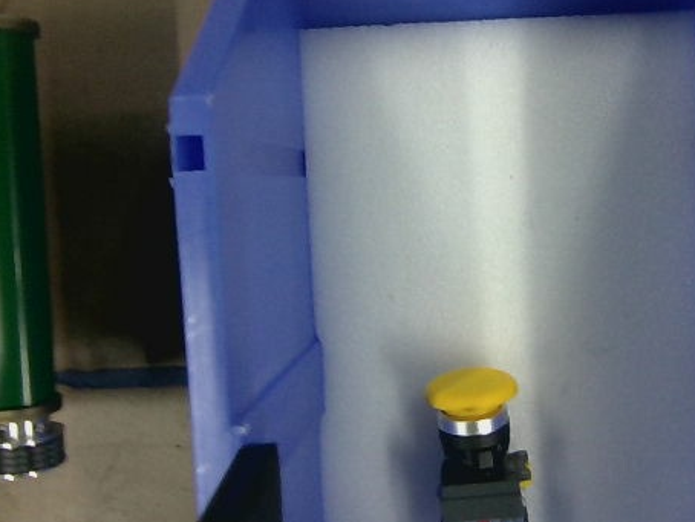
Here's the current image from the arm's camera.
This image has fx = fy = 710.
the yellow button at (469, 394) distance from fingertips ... 4.9 inches
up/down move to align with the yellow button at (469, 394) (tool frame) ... down 1.3 inches
